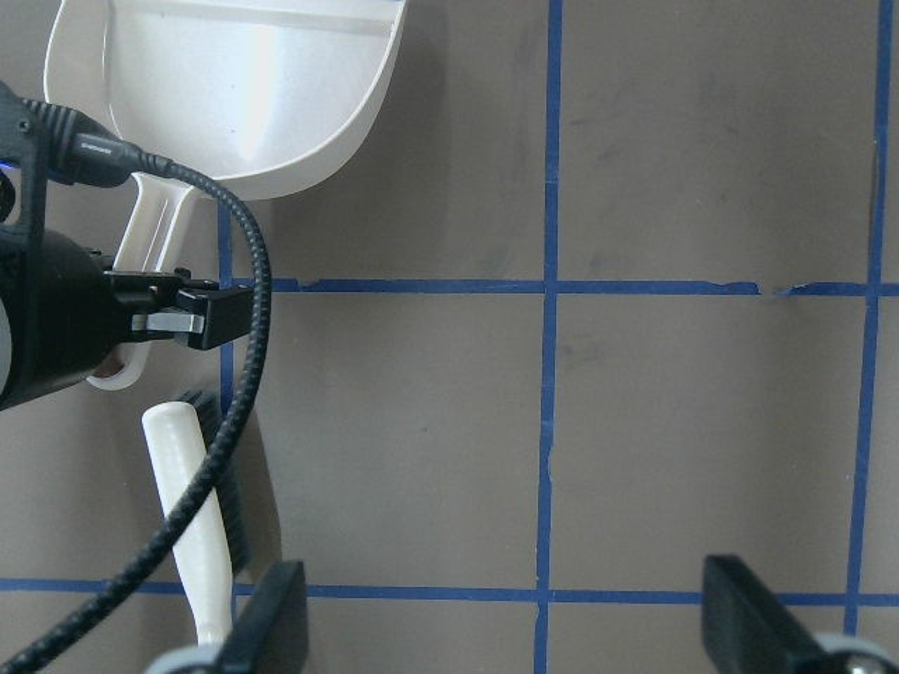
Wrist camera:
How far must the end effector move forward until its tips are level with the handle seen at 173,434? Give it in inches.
Roughly 10.9 in
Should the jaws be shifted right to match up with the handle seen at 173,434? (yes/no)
No
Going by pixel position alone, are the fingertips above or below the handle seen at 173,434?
Below
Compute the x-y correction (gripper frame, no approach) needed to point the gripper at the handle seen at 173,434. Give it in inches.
8.0 in left and 1.4 in down
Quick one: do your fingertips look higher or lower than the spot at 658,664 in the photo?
Higher
